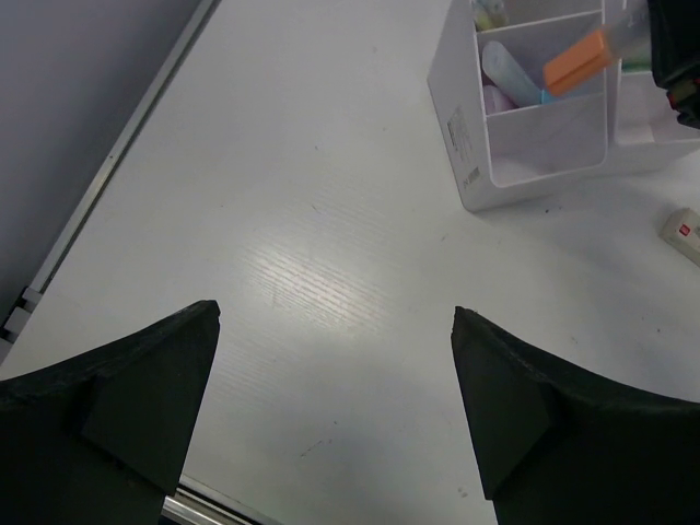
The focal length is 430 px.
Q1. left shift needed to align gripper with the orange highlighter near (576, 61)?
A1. No

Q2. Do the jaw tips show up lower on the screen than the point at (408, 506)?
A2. No

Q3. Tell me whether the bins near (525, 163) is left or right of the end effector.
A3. Right

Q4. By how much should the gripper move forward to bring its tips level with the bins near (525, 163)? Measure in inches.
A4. 9.2 inches

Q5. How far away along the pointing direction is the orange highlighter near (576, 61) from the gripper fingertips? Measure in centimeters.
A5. 16.6 centimeters

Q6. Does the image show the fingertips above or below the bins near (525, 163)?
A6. Below

